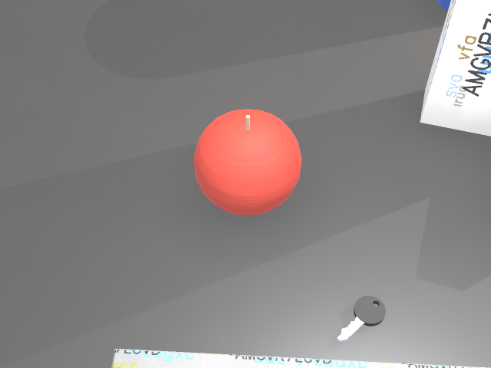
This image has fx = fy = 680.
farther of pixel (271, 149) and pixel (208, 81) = Pixel (208, 81)
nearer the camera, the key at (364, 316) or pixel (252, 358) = Pixel (252, 358)
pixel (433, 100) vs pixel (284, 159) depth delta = 2.8 in
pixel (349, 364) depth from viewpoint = 12.2 in
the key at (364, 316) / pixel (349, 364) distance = 3.5 in
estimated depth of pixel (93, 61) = 21.2 in
